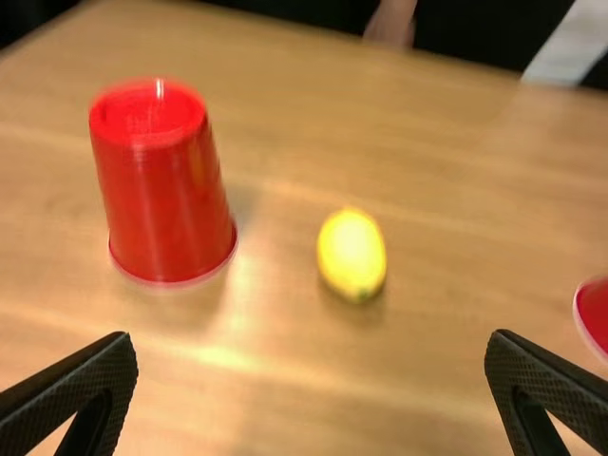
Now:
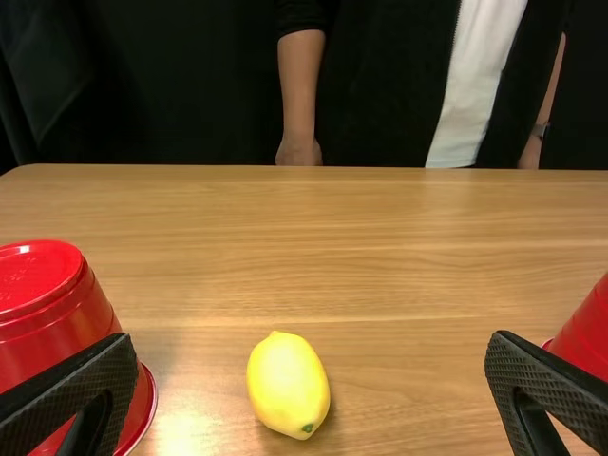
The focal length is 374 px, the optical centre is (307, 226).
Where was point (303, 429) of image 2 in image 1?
[358, 295]
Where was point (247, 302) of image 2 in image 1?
[321, 178]
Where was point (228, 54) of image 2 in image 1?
out of view
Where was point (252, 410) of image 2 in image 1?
[316, 268]
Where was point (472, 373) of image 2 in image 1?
[512, 288]
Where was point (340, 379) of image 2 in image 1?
[393, 263]
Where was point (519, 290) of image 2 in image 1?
[583, 227]
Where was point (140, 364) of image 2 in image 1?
[226, 210]
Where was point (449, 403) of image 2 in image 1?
[484, 306]
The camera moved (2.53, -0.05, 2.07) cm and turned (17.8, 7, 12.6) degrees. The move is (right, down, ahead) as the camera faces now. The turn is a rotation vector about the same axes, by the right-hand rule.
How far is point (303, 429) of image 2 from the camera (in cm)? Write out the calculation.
Same point in image 1: (358, 295)
Lens distortion: small
Corrected for the turn = (358, 295) rotated by (-17.8, -7, -12.6) degrees = (344, 415)
Disparity in x = 344 - 303 = 41 px
Pixels from centre = 344 - 307 = 37 px
Depth = (focal length * move right - pixels from centre * move ahead) / disparity = (374 * 2.53 - 37 * 2.07) / 41 = (946.22 - 76.59) / 41 = 869.63 / 41 = 21.2 cm
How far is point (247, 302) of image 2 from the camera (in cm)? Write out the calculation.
Same point in image 1: (321, 178)
Lens distortion: small
Corrected for the turn = (321, 178) rotated by (-17.8, -7, -12.6) degrees = (277, 298)
Disparity in x = 277 - 247 = 30 px
Pixels from centre = 277 - 307 = -30 px
Depth = (focal length * move right - pixels from centre * move ahead) / disparity = (374 * 2.53 - (-30) * 2.07) / 30 = (946.22 - (-62.1)) / 30 = 1008.32 / 30 = 33.6 cm
